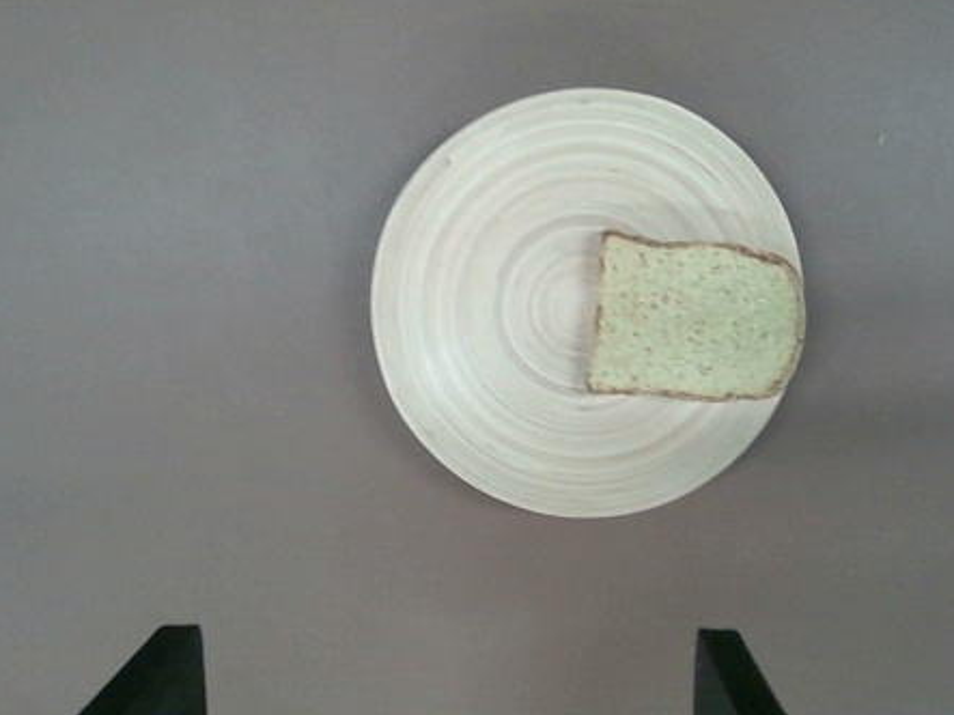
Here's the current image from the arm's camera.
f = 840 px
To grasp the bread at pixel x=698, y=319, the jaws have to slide right.
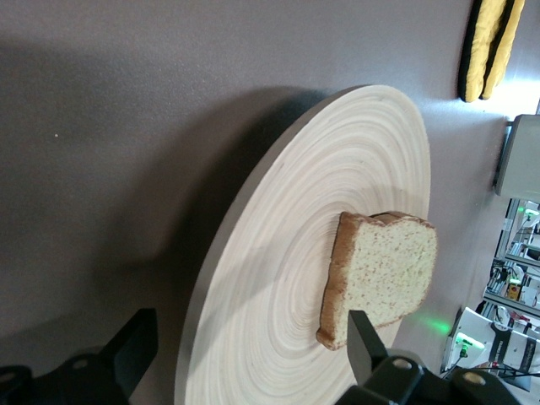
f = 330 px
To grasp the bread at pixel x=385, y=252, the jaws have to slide right.
